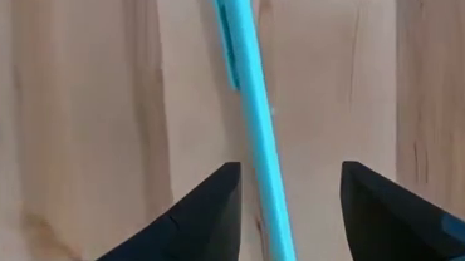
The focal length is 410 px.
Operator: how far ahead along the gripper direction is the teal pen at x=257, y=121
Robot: approximately 1.8 inches
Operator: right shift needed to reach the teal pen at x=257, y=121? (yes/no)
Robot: no
